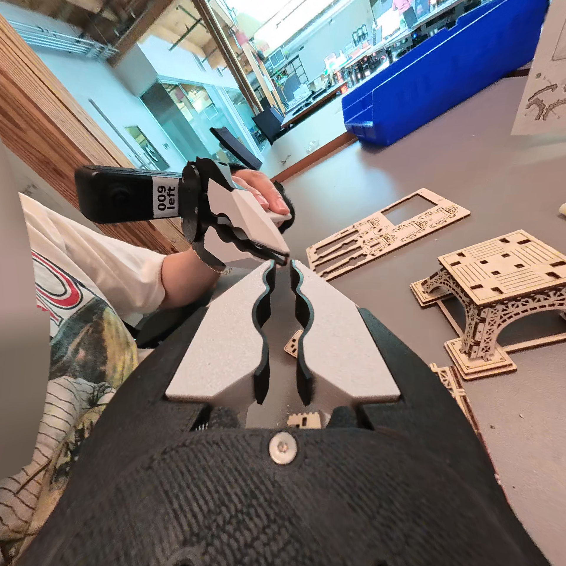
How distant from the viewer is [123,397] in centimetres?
6.3

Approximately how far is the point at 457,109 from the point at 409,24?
482.8cm

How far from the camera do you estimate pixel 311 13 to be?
4.513 meters

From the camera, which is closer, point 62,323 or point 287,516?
point 287,516

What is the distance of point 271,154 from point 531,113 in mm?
1122

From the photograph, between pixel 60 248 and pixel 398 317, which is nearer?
pixel 398 317

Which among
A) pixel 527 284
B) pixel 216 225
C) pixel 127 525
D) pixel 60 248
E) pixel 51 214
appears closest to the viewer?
pixel 127 525

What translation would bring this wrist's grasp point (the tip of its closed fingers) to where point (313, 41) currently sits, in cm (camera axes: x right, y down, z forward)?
(60.0, -473.0, 451.6)

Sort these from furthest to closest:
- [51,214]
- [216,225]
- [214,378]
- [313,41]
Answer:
1. [313,41]
2. [51,214]
3. [216,225]
4. [214,378]

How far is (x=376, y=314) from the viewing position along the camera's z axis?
0.201 m

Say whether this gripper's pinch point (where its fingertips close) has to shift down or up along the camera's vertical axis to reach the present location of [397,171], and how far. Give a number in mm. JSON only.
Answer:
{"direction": "up", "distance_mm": 161}

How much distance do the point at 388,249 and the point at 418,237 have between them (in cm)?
3.0

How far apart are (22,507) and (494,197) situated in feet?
1.661

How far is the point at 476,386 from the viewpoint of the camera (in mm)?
132

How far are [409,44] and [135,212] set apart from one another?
15.879 ft

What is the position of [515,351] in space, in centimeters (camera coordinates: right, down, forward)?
(13.1, 3.8, 13.3)

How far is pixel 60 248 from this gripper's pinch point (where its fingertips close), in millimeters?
346

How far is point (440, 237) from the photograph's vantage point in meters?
0.225

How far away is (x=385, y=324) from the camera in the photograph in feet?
0.623

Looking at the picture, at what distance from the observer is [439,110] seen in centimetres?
44.2

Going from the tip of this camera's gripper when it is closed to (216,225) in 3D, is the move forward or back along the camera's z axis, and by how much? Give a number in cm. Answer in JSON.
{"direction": "forward", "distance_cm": 5.6}

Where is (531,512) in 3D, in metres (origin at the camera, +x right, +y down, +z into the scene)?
(0.099, 0.091, 0.094)

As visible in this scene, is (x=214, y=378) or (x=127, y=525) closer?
(x=127, y=525)

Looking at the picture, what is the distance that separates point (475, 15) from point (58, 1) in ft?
16.044

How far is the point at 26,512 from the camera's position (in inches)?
8.04

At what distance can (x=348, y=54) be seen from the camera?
4.550 metres

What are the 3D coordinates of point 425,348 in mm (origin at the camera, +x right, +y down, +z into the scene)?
(96, 44, 160)
